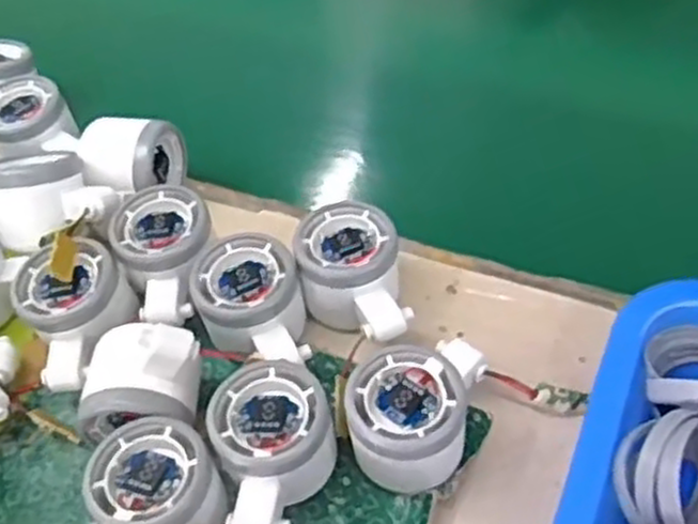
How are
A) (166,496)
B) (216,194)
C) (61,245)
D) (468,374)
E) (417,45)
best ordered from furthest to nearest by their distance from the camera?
(417,45) → (216,194) → (61,245) → (468,374) → (166,496)

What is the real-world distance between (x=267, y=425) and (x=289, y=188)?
3.122ft

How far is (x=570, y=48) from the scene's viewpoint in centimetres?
93.7

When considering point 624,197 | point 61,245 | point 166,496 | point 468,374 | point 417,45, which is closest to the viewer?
point 166,496

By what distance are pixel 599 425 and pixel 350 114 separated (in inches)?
33.73

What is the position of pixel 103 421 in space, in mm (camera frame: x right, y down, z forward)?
(-126, 82, 429)

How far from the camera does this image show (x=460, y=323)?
1.597 feet

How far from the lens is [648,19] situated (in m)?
0.841

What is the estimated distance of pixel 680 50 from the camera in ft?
2.884

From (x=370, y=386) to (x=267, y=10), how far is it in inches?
32.28

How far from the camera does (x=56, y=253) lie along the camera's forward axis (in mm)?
471

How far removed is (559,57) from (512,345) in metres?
0.579

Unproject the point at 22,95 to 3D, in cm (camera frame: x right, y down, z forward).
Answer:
(-22.8, -11.6, 58.6)

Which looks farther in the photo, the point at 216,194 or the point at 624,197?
the point at 624,197

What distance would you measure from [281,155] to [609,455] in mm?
969

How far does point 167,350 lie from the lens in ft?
1.335

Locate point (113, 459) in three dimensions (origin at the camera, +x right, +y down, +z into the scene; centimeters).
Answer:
(-11.2, 9.4, 39.9)

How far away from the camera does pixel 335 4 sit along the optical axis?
3.497 feet

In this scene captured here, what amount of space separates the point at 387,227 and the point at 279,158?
0.847 meters

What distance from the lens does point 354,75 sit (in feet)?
3.753

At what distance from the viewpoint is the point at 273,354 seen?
1.470 ft

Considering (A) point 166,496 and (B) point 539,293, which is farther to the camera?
(B) point 539,293

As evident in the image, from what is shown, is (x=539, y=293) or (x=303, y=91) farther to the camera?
(x=303, y=91)
